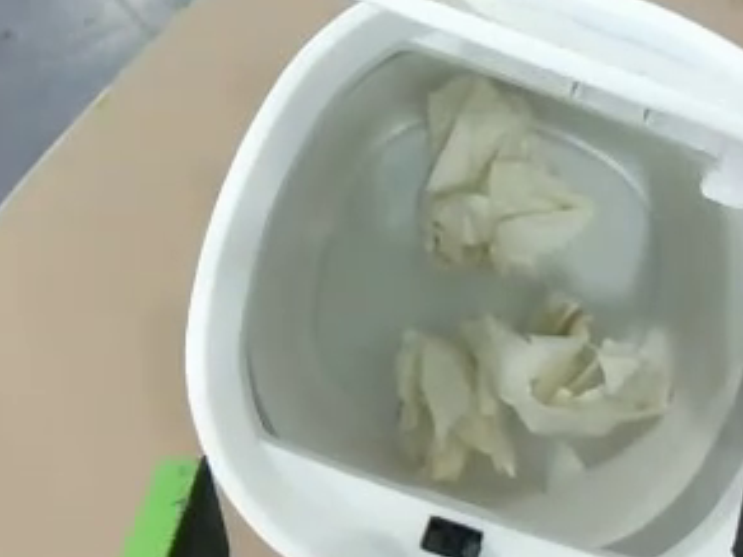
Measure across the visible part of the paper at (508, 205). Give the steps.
Physical size ≈ 5.6 cm
Edges: (508, 95), (508, 270)
Apparent size = 270 - 95 = 175 px
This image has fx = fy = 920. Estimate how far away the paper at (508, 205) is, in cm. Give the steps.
Depth = focal length × physical size / apparent size = 920 × 5.6 / 175 = 29.4 cm
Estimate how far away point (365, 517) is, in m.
0.179
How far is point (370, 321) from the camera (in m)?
0.301
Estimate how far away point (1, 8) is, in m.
1.167
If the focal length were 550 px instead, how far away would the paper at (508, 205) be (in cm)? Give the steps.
Depth = focal length × physical size / apparent size = 550 × 5.6 / 175 = 17.6 cm
